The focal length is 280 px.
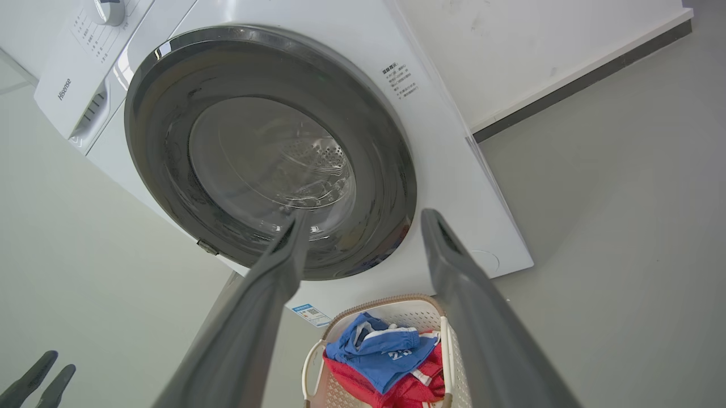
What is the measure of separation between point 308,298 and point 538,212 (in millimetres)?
621

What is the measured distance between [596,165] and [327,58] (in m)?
0.719

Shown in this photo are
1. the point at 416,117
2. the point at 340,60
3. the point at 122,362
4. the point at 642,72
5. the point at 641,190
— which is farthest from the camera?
the point at 122,362

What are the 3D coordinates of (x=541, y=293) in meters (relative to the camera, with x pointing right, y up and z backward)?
(0.365, -0.187, -0.552)

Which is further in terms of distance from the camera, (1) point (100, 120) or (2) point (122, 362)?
(2) point (122, 362)

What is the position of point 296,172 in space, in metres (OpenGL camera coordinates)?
(-0.120, 0.053, -0.535)

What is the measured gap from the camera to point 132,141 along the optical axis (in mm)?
445

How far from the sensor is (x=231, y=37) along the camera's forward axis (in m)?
0.311

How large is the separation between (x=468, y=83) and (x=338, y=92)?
0.736 metres

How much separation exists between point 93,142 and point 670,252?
105.4 cm

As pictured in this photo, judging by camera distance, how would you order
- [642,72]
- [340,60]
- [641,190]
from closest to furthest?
[340,60]
[641,190]
[642,72]

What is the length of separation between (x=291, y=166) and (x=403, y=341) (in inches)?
15.50

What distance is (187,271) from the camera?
1.291m

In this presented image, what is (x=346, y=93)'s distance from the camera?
1.109 feet

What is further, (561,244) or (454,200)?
(561,244)

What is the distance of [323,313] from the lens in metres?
0.774

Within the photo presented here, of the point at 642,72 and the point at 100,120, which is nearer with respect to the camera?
the point at 100,120

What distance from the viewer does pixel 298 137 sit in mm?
479

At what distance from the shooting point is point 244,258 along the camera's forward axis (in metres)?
0.602

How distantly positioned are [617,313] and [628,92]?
668mm

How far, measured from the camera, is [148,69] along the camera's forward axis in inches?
13.94

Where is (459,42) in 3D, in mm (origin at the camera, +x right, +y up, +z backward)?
(304, 483, -849)

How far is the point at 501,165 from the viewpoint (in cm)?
88.6
